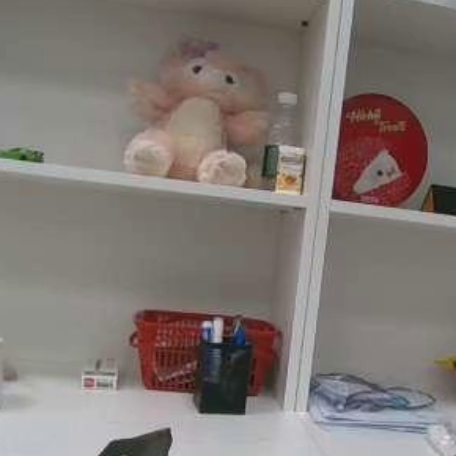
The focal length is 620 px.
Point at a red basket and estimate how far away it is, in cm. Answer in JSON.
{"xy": [167, 335], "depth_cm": 101.3}
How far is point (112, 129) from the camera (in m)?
1.128
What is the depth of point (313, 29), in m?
1.047
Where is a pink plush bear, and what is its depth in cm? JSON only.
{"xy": [203, 110], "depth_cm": 103.8}
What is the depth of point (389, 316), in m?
1.263
